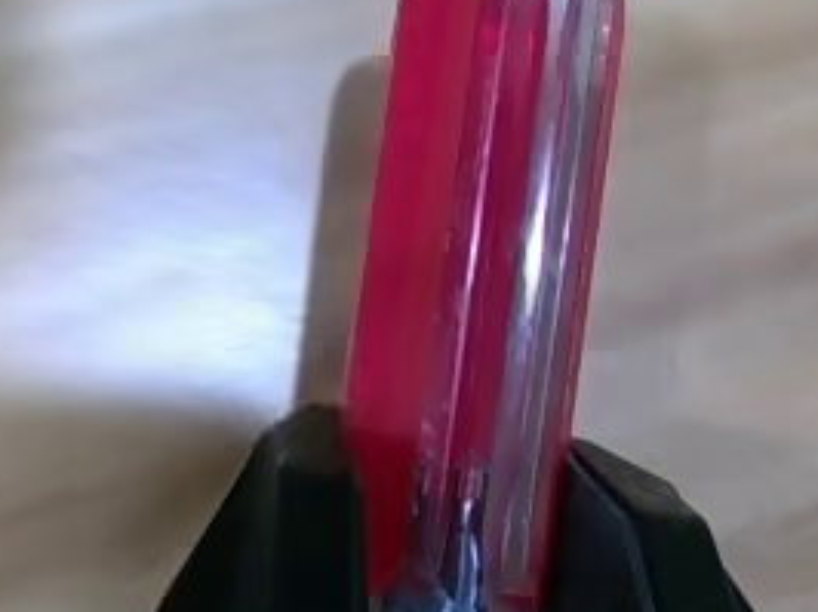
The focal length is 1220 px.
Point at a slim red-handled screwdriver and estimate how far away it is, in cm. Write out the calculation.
Position in the image: (481, 189)
Edge pixels: (353, 357), (575, 387)
Apparent size = √((575 - 353)² + (387 - 357)²) = 224 px
Physical size ≈ 2.2 cm
Distance = focal length × physical size / apparent size = 1220 × 2.2 / 224 = 12.0 cm
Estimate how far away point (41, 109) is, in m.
0.144
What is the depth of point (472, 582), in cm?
11.8
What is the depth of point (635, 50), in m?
0.153
